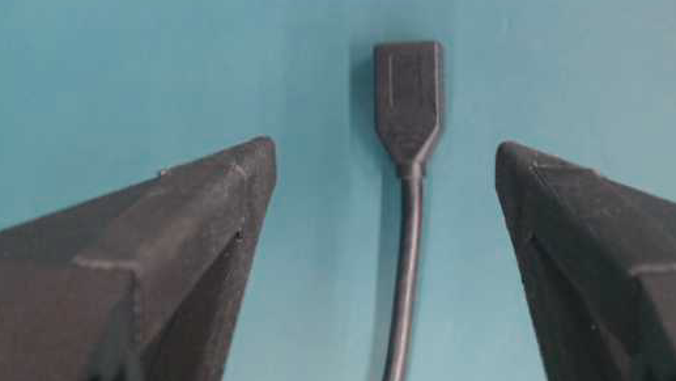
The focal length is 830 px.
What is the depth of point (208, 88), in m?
0.223
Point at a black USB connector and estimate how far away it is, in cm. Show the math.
Position in the image: (409, 67)
Endpoints: (409, 42), (409, 335)
Apparent size = 335 - 42 = 293 px
True size ≈ 7.5 cm
Distance from the camera = focal length * true size / apparent size = 830 * 7.5 / 293 = 21.2 cm
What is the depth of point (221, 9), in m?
0.225
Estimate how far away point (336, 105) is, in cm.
22.0
